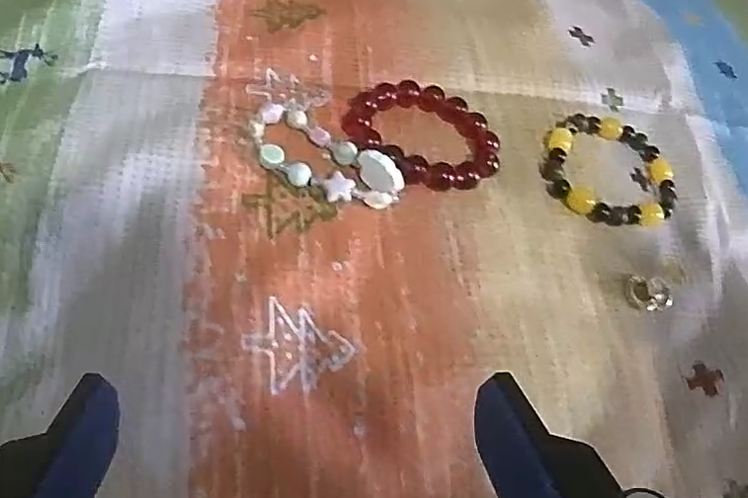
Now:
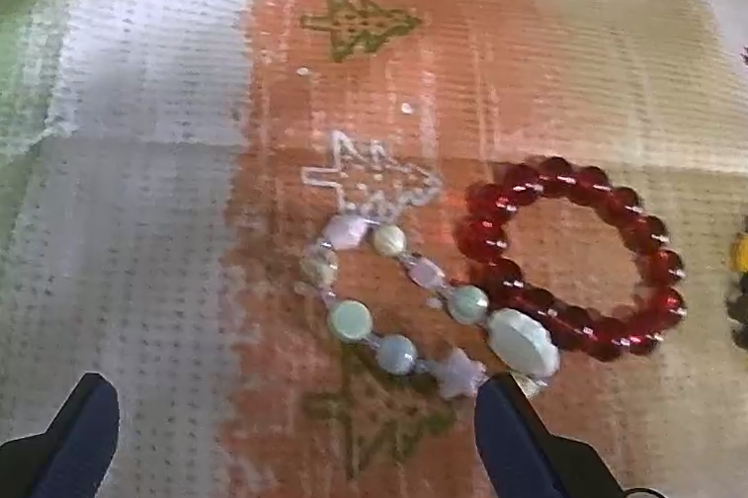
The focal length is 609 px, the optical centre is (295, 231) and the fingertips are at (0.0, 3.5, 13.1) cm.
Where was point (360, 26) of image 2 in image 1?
[286, 14]
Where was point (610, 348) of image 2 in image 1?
[442, 181]
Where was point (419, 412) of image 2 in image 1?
[314, 208]
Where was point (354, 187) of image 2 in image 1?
[277, 95]
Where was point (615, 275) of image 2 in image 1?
[450, 147]
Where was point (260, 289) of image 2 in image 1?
[218, 140]
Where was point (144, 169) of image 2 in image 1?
[151, 84]
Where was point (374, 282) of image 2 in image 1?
[286, 139]
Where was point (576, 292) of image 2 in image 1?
[420, 153]
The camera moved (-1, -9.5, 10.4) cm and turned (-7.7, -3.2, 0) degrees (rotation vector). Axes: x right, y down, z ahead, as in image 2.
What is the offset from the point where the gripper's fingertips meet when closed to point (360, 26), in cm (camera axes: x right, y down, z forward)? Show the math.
Match in image 1: (286, 14)
Lens distortion: too large to triangulate
Depth by eye ≈ 21.0 cm
Right of the camera ≈ 2.3 cm
Down from the camera ≈ -7.4 cm
From the fingertips = (right, down, depth) − fingertips = (2.3, -7.4, 21.0) − (0.0, 3.5, 13.1) = (2.3, -10.9, 7.9) cm
Between the fingers? no
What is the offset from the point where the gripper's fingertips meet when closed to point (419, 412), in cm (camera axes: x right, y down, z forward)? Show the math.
Match in image 1: (314, 208)
Lens distortion: small
Corrected for the turn = (314, 208) rotated by (7.7, 3.2, 0) degrees = (349, 125)
Disparity in y = 125 − 412 = -287 px
Pixels from centre = 125 − 231 = -106 px
Depth = (focal length × move down − pixels from centre × move ahead) / disparity = (609 × (-9.5) − (-106) × 10.4) / (-287) = (-5785.5 − (-1102.4)) / (-287) = -4683.1 / (-287) = 16.3 cm
Right of the camera ≈ 3.5 cm
Down from the camera ≈ 5.1 cm
From the fingertips = (right, down, depth) − fingertips = (3.5, 5.1, 16.3) − (0.0, 3.5, 13.1) = (3.5, 1.6, 3.2) cm
Between the fingers? no
